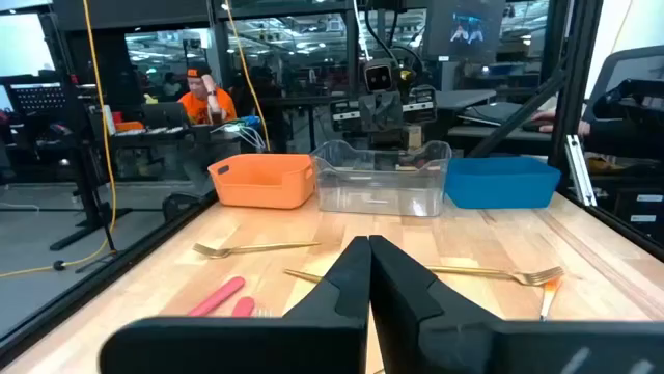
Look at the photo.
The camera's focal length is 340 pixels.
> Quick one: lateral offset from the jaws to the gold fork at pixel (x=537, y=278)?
23.3 centimeters right or so.
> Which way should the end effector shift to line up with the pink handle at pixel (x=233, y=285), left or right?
Left, I think.
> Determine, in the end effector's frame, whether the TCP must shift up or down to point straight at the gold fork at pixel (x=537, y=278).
In the end effector's frame, pointing straight at the gold fork at pixel (x=537, y=278) requires the gripper to move down.
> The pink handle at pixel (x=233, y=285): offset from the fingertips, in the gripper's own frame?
You'd move 13.6 centimeters left, 19.6 centimeters down and 25.3 centimeters forward.
